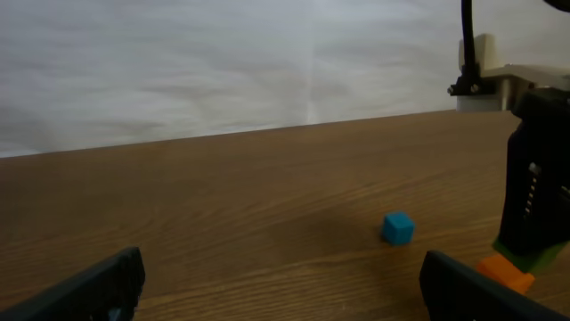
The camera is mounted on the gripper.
To point right at the orange cube at pixel (x=503, y=271), the image-frame shift for the gripper is down.
The lone blue cube at pixel (x=398, y=226) lies ahead of the gripper tips, along the gripper axis, by 21 cm.
In this image, the green cube at pixel (x=528, y=259) sits on the gripper's right.
The axial distance from the jaws to the orange cube at pixel (x=503, y=271) is 12 cm.
In the photo, the lone blue cube at pixel (x=398, y=226) is found to the right of the gripper.
